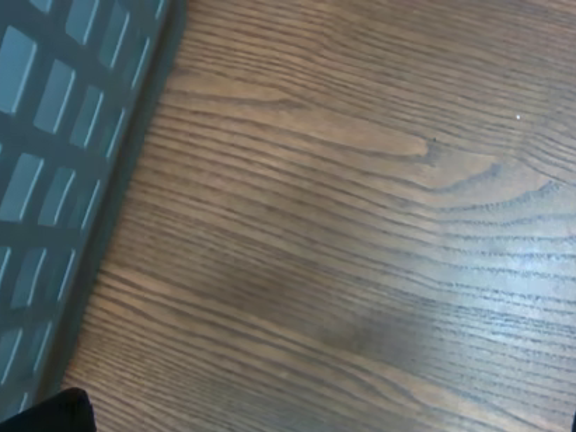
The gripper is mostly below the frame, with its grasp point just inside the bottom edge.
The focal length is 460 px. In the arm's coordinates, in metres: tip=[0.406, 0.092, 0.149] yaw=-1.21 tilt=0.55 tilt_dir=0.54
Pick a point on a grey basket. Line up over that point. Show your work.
Grey basket: pixel (20, 82)
Where the gripper would land: (354, 338)
Error right in the picture ~ -0.103 m
Error up in the picture ~ 0.093 m
Picture right, in the arm's axes = (cos(yaw), sin(yaw)) = (cos(-1.21), sin(-1.21)) = (0.353, -0.936)
Picture up, in the arm's axes = (-sin(yaw), cos(yaw)) = (0.936, 0.353)
Move = error right * picture right + error up * picture up = -0.103 * (0.353, -0.936) + 0.093 * (0.936, 0.353) = (0.051, 0.129) m
Target = tip + move = (0.406, 0.092) + (0.051, 0.129) = (0.457, 0.221) m
Distance to move = sqrt(0.051**2 + 0.129**2) = 0.139 m
Already lined up (within 0.02 m)? 0.139 >= 0.02, so no
